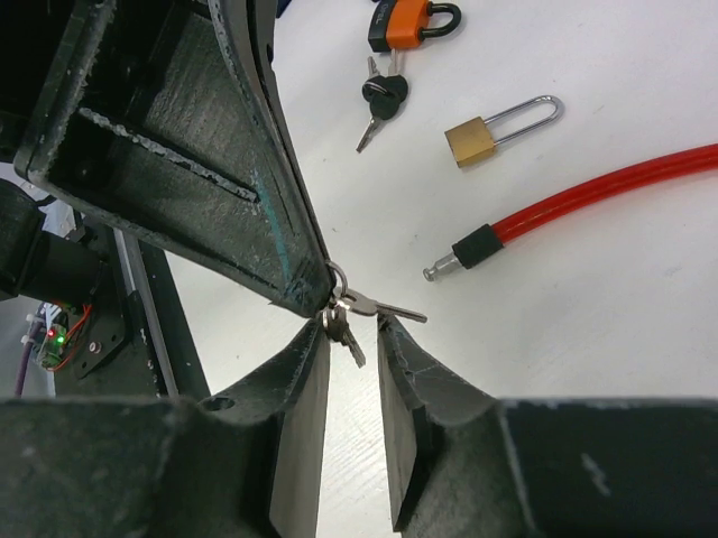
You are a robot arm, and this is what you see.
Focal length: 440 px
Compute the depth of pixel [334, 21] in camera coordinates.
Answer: Its depth is about 423 mm.
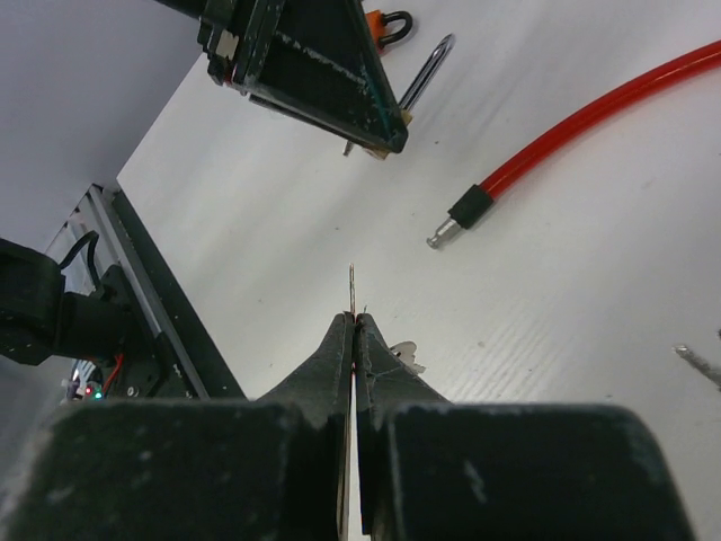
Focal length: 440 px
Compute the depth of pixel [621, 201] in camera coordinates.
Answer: Its depth is about 239 mm.
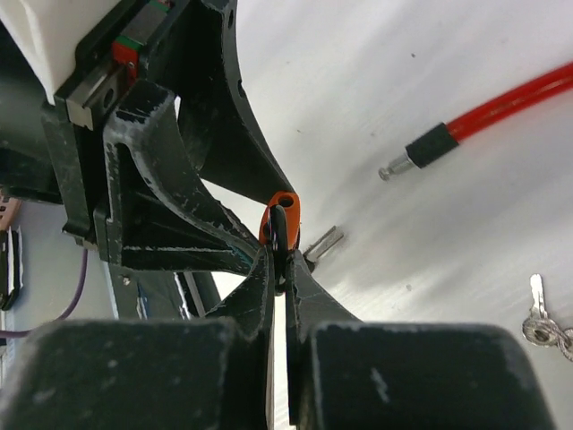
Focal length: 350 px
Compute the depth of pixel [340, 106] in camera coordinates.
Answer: Its depth is about 264 mm.
